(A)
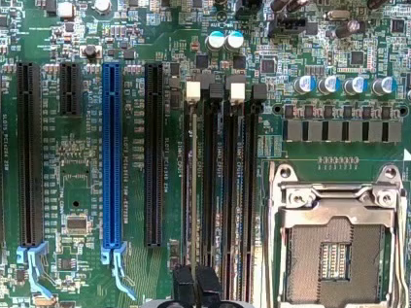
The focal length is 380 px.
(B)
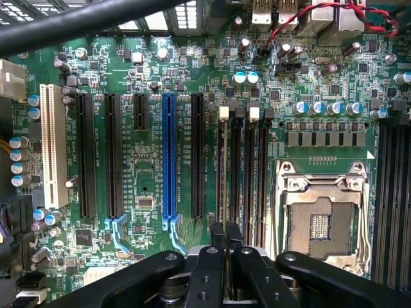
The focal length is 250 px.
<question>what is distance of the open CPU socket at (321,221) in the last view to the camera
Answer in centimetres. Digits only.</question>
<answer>19.5</answer>
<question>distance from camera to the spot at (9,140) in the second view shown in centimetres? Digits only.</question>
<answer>18.2</answer>
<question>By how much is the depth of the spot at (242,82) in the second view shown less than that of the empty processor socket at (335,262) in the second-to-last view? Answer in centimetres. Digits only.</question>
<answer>2.8</answer>
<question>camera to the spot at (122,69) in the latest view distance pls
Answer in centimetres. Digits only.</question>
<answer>18.4</answer>
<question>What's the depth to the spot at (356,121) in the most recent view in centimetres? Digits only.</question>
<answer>19.2</answer>
